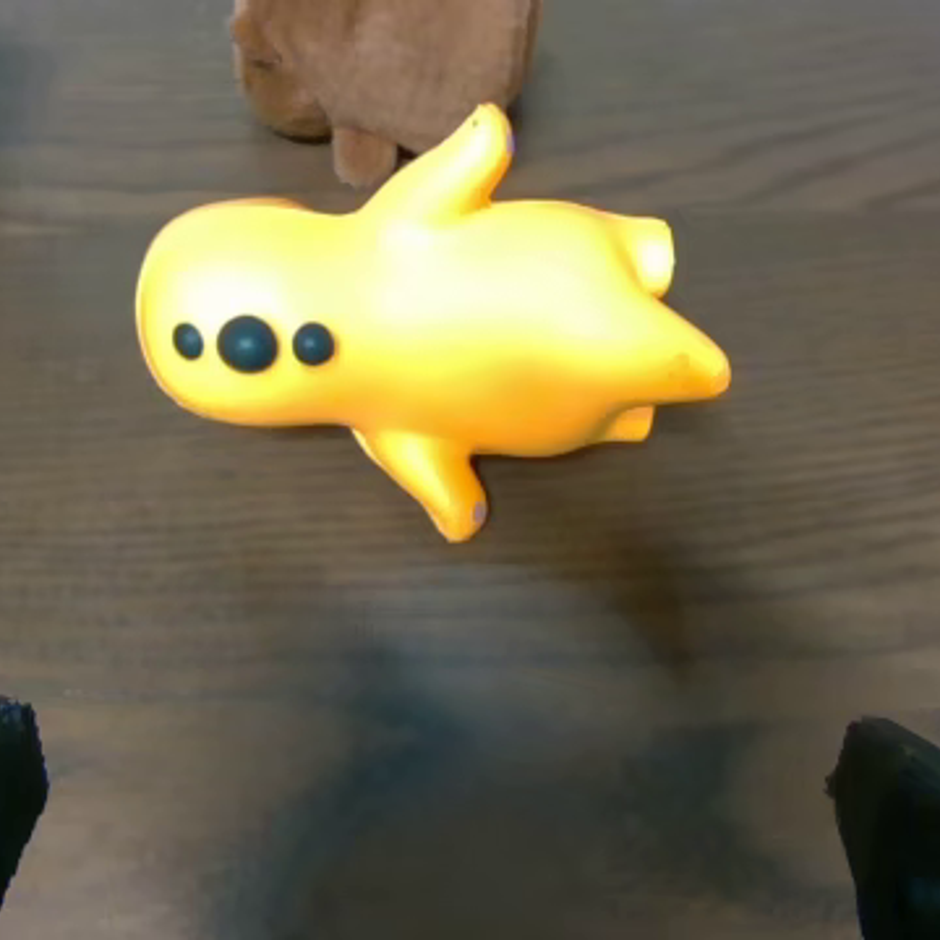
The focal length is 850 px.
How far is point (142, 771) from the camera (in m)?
0.192
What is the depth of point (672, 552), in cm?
22.7
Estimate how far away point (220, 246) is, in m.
0.194
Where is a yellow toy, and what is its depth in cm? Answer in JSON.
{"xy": [442, 322], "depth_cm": 19.0}
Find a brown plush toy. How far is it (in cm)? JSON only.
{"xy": [366, 74], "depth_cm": 27.0}
